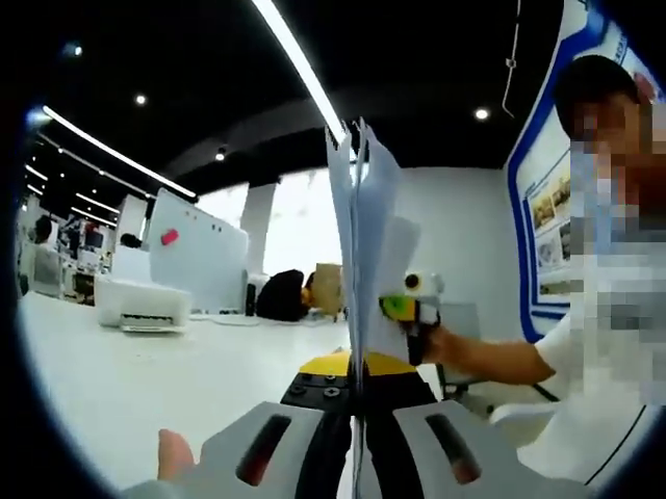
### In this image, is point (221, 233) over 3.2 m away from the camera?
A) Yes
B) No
B

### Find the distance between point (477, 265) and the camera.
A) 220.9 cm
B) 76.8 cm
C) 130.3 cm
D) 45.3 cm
A

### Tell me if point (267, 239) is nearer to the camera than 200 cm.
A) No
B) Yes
A

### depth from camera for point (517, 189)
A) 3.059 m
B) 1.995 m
B

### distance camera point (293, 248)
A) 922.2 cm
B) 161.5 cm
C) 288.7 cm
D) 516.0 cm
C

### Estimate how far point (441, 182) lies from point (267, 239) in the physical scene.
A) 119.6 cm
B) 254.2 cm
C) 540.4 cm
B

